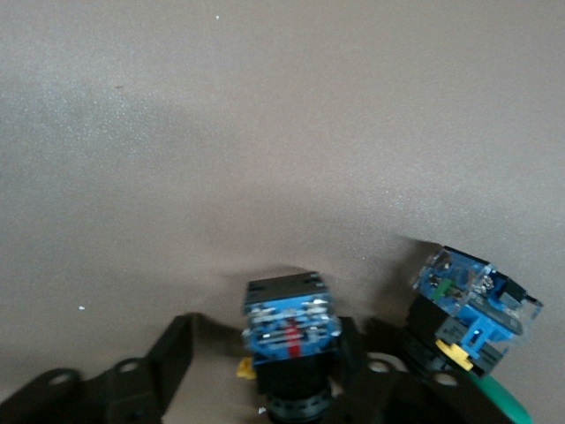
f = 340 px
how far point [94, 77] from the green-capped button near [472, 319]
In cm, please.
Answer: About 17.5 centimeters.
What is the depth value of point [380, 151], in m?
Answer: Depth: 0.150 meters.
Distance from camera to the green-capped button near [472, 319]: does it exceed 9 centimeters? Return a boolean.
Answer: True
